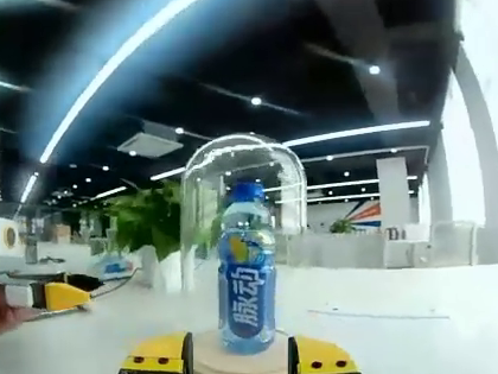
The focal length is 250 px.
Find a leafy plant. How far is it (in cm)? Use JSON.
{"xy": [148, 214], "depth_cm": 61.8}
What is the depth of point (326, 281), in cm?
77.8
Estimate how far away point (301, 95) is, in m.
3.197
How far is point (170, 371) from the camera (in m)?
0.071
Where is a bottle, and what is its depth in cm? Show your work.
Location: (248, 242)
Edge pixels: (219, 268), (274, 268)
Span in pixels = 274 - 219 = 55 px
Actual span ~ 6.3 cm
Depth = focal length * actual span / span in pixels = 250 * 6.3 / 55 = 28.6 cm
